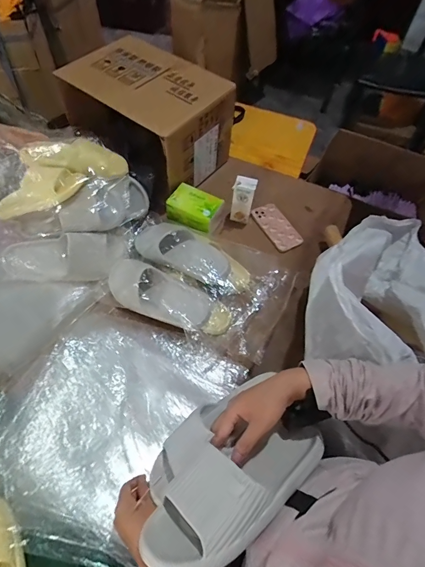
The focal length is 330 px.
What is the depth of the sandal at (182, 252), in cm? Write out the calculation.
Edge pixels: (136, 235), (229, 273)
Real size across the view ≈ 24.0 cm
Size in the image = √((229 − 136)² + (273 − 235)²) = 100 px
Distance = focal length × real size / size in the image = 330 × 24.0 / 100 = 79.2 cm
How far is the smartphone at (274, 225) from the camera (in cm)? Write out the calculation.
Edge pixels: (259, 206), (293, 248)
Real size across the view ≈ 15.4 cm
Size in the image = √((293 − 259)² + (248 − 206)²) = 54 px
Distance = focal length × real size / size in the image = 330 × 15.4 / 54 = 94.1 cm
